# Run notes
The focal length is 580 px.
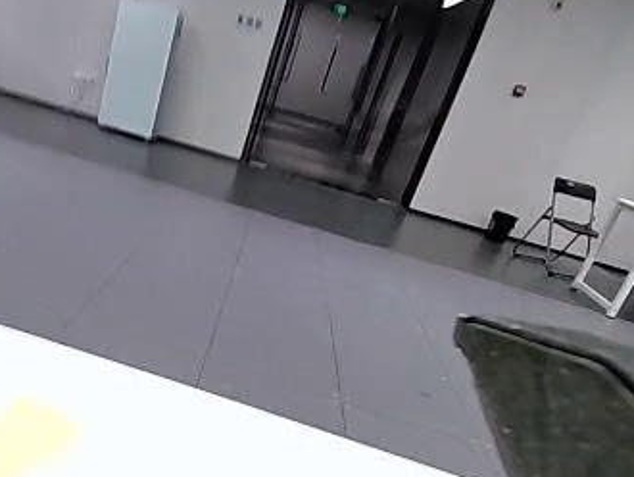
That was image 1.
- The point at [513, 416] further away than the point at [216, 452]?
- No
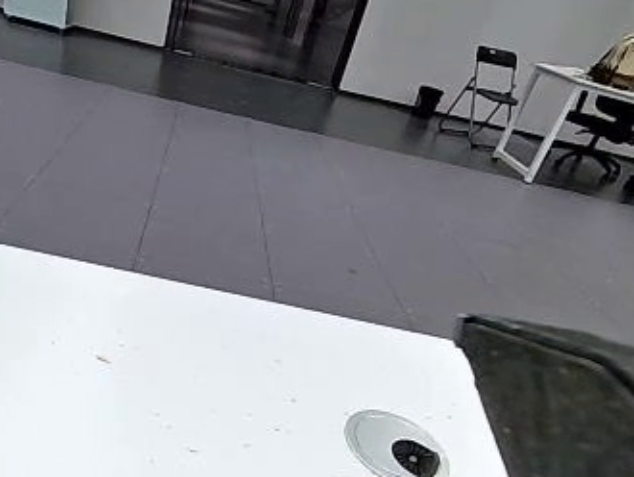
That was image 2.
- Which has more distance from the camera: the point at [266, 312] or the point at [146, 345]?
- The point at [266, 312]
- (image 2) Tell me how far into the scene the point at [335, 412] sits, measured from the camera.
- 35.6 centimetres
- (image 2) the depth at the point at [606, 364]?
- 7.2 centimetres
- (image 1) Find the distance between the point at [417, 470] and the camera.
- 45.5 centimetres
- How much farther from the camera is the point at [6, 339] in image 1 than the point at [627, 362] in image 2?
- 34.6 centimetres
